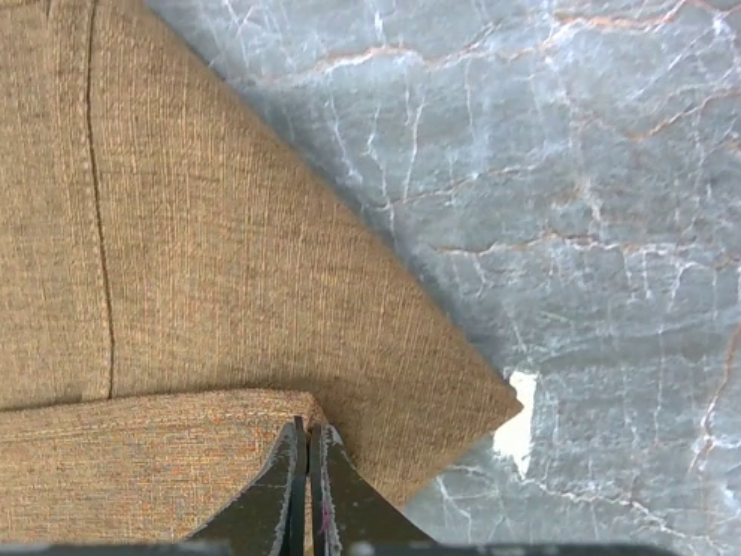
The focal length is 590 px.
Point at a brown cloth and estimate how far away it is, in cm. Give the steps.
Position in the image: (76, 224)
Endpoints: (180, 42), (180, 534)
Span in pixels = 534 - 42 = 492 px
Physical span ≈ 14.6 cm
Depth = focal length * physical span / span in pixels = 590 * 14.6 / 492 = 17.5 cm
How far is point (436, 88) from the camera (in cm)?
15.7
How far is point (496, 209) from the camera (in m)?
0.16
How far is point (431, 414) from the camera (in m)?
0.16
